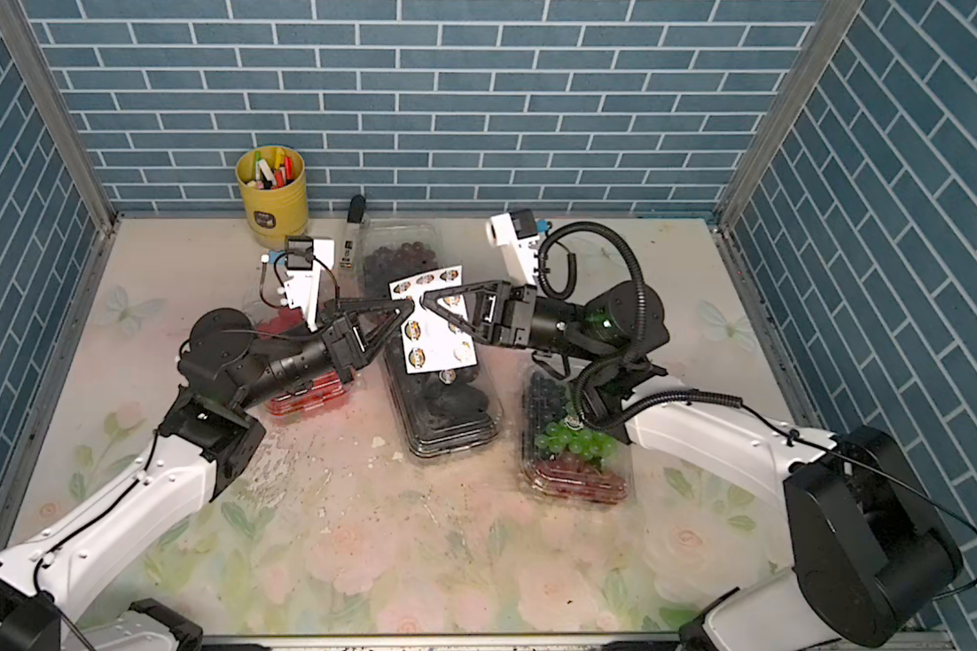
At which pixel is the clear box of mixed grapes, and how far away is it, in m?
(559, 457), 0.877 m
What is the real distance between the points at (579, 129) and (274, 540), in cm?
81.1
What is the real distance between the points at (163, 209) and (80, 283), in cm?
20.6
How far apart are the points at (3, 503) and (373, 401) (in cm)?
54.8
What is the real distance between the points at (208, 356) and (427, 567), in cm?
45.9
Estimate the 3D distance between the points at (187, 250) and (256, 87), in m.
0.330
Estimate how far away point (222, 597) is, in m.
0.814
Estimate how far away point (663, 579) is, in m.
0.835
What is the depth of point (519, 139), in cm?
114.5
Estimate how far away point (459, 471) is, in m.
0.921
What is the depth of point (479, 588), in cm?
82.5
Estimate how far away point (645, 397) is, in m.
0.620
